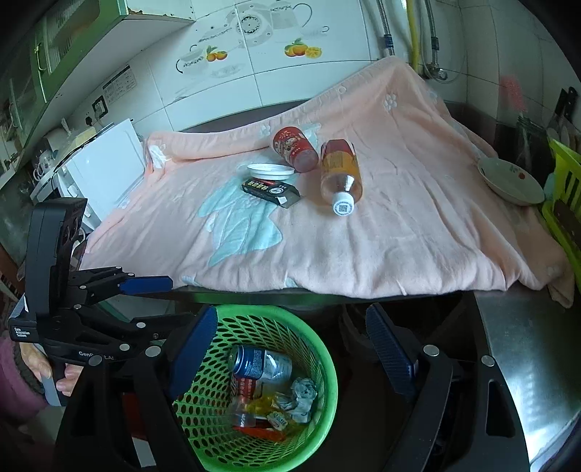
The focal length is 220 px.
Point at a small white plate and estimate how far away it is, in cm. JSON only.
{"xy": [259, 171], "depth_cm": 39.3}
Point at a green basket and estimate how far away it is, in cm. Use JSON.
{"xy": [202, 397], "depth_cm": 33.0}
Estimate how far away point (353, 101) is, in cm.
46.1
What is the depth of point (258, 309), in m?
0.32
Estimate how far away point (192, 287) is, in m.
0.29
